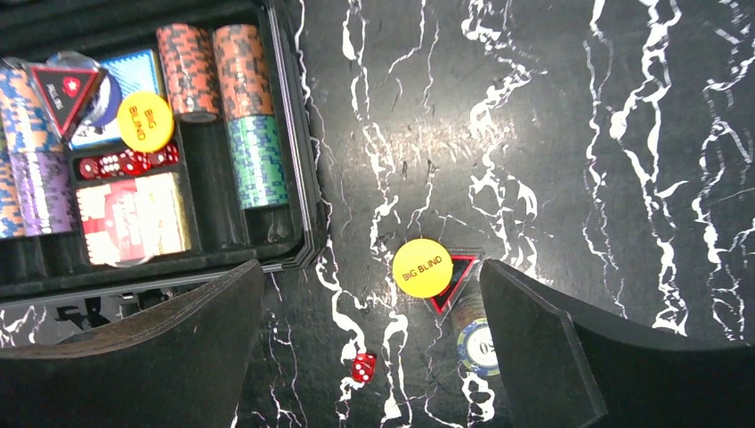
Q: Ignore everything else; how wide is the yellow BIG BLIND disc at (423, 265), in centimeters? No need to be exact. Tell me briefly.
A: I'd estimate 5 centimetres.
